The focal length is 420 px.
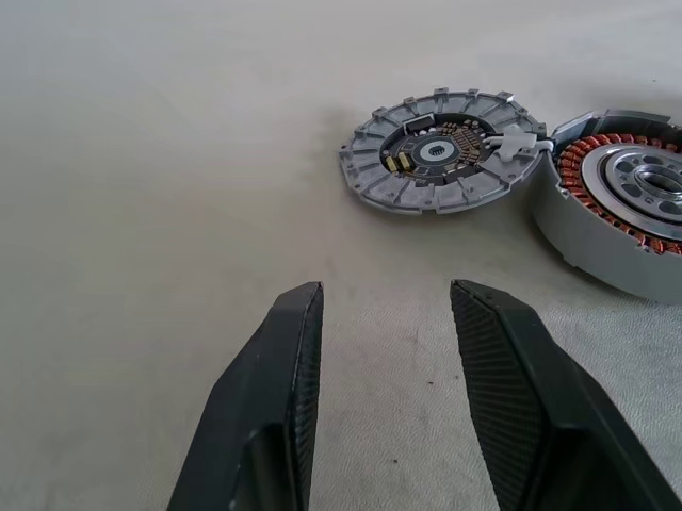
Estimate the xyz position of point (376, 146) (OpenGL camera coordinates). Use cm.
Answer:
(1.6, 5.1, -19.6)

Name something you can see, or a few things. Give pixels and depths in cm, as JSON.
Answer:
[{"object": "spoked rotor", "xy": [439, 151], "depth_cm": 18.7}]

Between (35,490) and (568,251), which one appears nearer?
(35,490)

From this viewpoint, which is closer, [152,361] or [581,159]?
[152,361]

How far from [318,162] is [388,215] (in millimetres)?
47

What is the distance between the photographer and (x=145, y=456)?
11.6cm

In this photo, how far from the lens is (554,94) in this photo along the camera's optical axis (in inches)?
9.77

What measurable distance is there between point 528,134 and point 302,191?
0.318ft

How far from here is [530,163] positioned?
16.2 cm

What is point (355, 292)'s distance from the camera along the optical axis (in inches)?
6.04

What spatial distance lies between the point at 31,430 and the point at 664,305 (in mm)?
212

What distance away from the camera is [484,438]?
97mm

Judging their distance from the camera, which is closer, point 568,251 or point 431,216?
point 568,251

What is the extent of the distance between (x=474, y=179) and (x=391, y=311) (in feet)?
0.205

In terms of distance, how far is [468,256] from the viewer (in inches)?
6.50

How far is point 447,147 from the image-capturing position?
18.9 cm

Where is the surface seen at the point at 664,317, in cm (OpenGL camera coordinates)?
(11.5, -2.2, -14.9)

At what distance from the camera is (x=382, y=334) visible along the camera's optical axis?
0.143 meters
